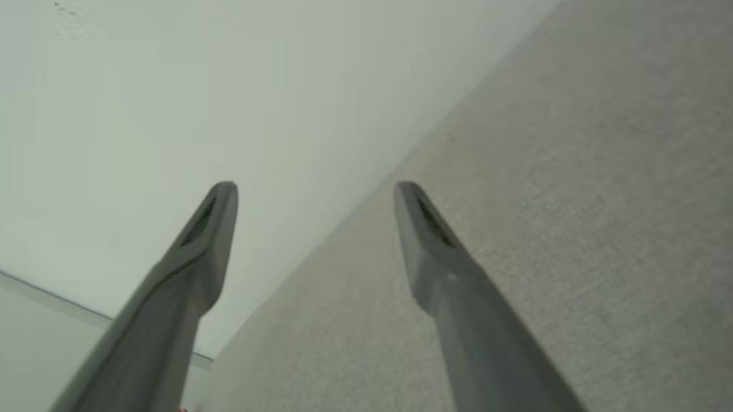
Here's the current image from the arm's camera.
Which object has the greater depth, pixel (x=52, y=167) or pixel (x=630, y=353)? pixel (x=52, y=167)
how far is it pixel (x=52, y=167) to pixel (x=647, y=340)
(in centimeters) A rough figure will do. Leave out the unit. 89
Give an estimate of the distance between pixel (x=715, y=146) and pixel (x=342, y=378). (in centimeters) A rough figure will do. Leave out the unit. 29
